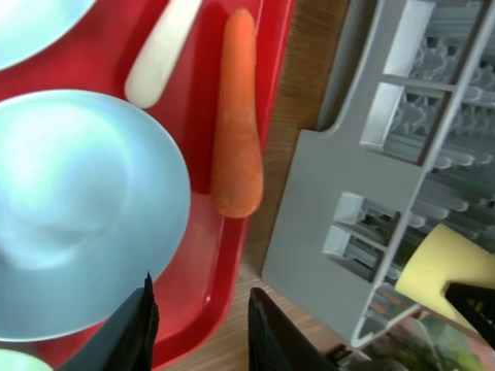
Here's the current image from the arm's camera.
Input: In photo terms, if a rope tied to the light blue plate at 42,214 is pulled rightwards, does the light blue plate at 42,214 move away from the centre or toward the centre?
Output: Toward the centre
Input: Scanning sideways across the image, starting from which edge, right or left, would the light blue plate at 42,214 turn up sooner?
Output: Left
